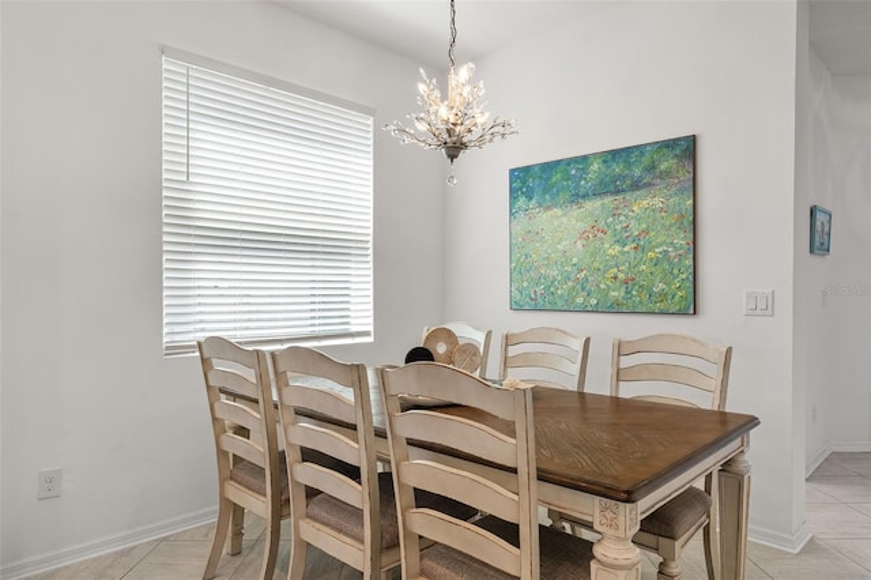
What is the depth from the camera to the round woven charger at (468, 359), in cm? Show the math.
Edge pixels: (471, 342), (471, 373)
Actual span across the line of sight ≈ 12.6 cm
Span in pixels = 373 - 342 = 31 px
Focal length ≈ 530 px
Depth = focal length · actual span / span in pixels = 530 · 12.6 / 31 = 215.4 cm
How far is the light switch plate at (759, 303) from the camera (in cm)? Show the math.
Edge pixels: (744, 303), (774, 303)
Actual span across the line of sight ≈ 14.5 cm
Span in pixels = 774 - 744 = 30 px
Depth = focal length · actual span / span in pixels = 530 · 14.5 / 30 = 256.2 cm
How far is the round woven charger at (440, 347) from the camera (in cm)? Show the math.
Edge pixels: (440, 326), (440, 362)
Actual span across the line of sight ≈ 15.1 cm
Span in pixels = 362 - 326 = 36 px
Depth = focal length · actual span / span in pixels = 530 · 15.1 / 36 = 222.3 cm
